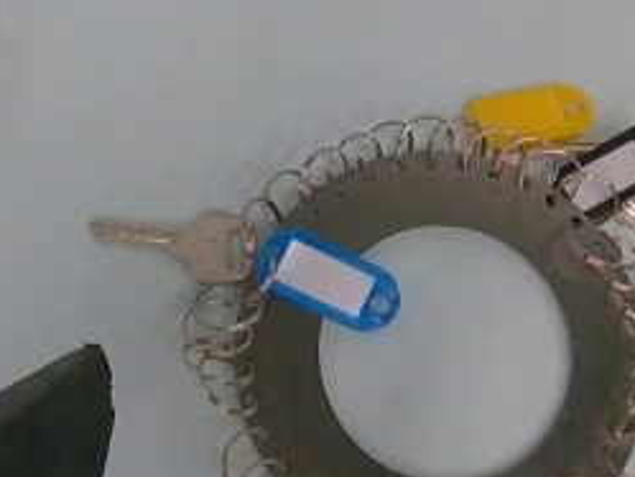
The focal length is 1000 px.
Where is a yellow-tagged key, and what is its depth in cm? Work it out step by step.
Pixel: (549, 113)
Endpoints: (467, 113), (592, 113)
Size in the image = 592 - 467 = 125 px
Physical size ~ 4.6 cm
Distance = focal length * physical size / size in the image = 1000 * 4.6 / 125 = 36.8 cm
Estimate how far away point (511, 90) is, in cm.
35.9
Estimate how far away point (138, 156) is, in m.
0.33
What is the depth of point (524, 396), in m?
0.33
